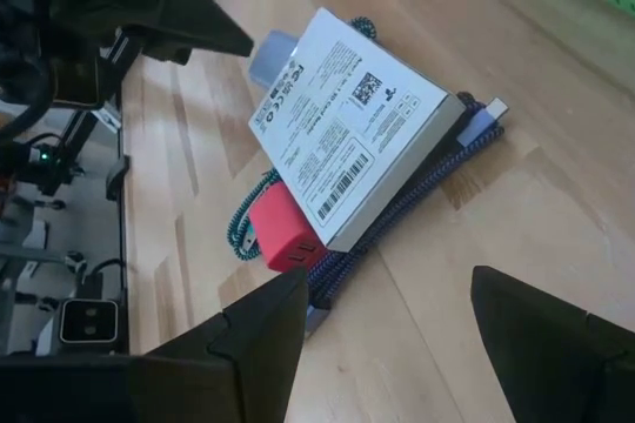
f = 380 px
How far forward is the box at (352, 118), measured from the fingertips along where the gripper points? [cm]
about 8.6 cm

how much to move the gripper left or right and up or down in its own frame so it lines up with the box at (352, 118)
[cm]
1.2 cm to the left, 3.5 cm up

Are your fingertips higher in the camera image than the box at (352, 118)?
no

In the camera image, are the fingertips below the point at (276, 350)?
no

